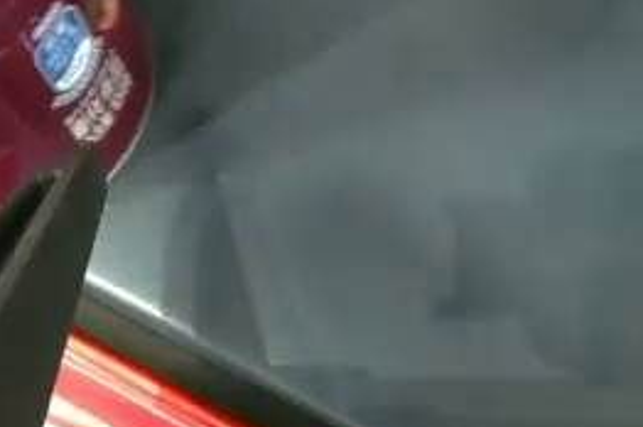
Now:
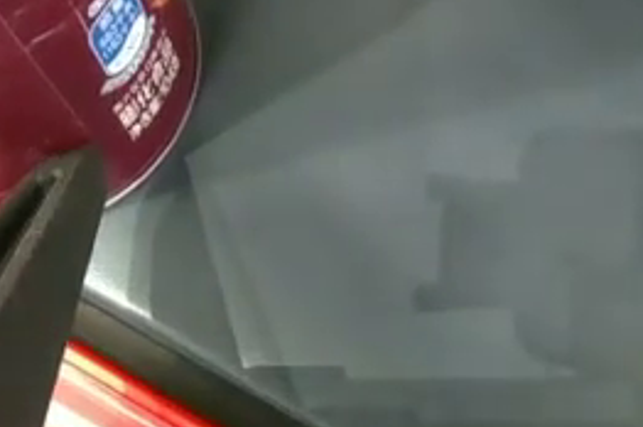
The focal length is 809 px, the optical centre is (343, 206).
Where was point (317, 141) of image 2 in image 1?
[274, 141]
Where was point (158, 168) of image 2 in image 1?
[120, 173]
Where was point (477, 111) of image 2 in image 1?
[422, 106]
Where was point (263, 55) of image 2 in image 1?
[222, 65]
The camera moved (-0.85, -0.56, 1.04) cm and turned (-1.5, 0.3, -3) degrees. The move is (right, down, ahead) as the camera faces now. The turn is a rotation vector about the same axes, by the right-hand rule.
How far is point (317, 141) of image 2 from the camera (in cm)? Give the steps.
In image 1: (274, 141)
Lens distortion: small
With the camera's turn undone = (274, 141) rotated by (1.5, -0.3, 3) degrees = (274, 116)
Disparity in x = 274 - 317 = -43 px
Pixels from centre = 274 - 343 = -69 px
Depth = (focal length * move right - pixels from centre * move ahead) / disparity = (809 * (-0.85) - (-69) * 1.04) / (-43) = (-687.65 - (-71.76)) / (-43) = -615.89 / (-43) = 14.3 cm
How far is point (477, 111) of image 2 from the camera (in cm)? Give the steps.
In image 1: (422, 106)
Lens distortion: small
With the camera's turn undone = (422, 106) rotated by (1.5, -0.3, 3) degrees = (424, 89)
Disparity in x = 424 - 477 = -53 px
Pixels from centre = 424 - 343 = 81 px
Depth = (focal length * move right - pixels from centre * move ahead) / disparity = (809 * (-0.85) - 81 * 1.04) / (-53) = (-687.65 - 84.24) / (-53) = -771.89 / (-53) = 14.6 cm
